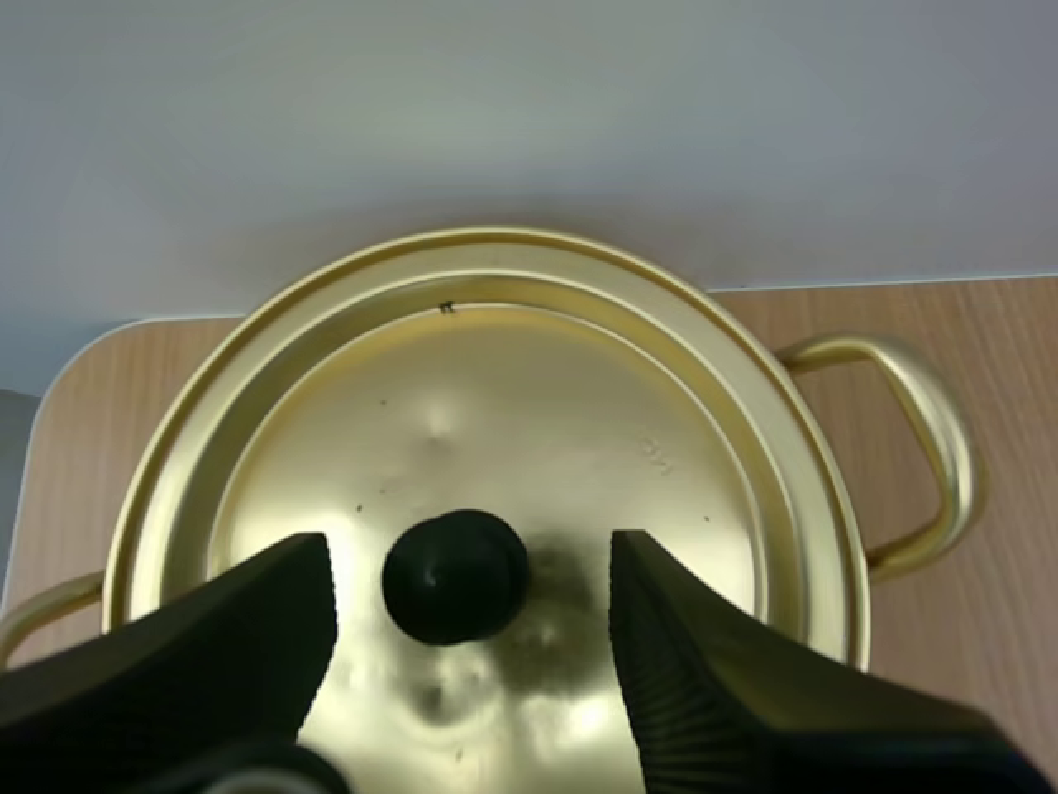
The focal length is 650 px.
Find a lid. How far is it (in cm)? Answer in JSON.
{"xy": [339, 417], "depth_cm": 16.7}
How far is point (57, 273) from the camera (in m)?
0.211
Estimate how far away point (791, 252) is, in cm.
20.6
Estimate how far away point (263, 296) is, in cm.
23.7
